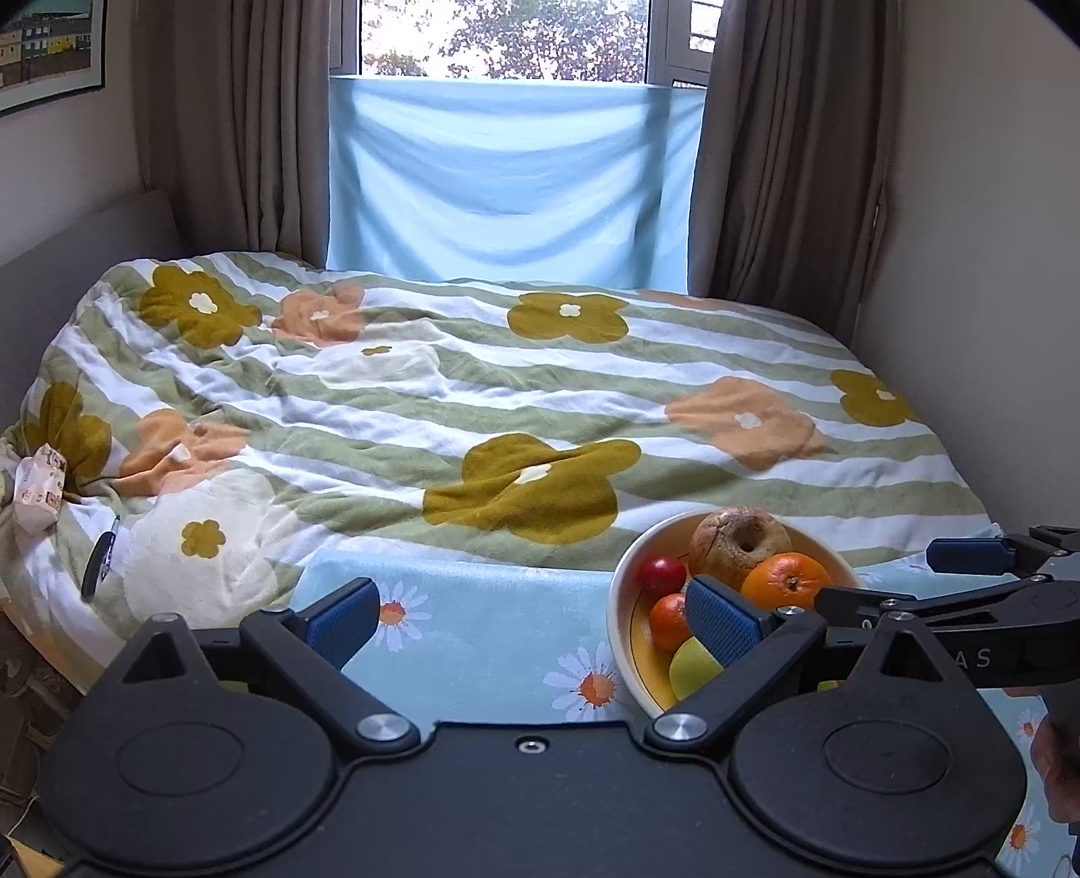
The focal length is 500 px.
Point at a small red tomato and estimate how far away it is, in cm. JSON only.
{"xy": [661, 574], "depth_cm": 31.9}
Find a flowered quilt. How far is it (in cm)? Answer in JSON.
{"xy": [256, 412], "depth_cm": 81.3}
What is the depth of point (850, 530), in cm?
62.0
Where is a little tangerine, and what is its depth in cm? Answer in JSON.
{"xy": [785, 580], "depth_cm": 24.2}
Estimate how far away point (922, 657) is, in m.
0.070
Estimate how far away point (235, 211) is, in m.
1.140
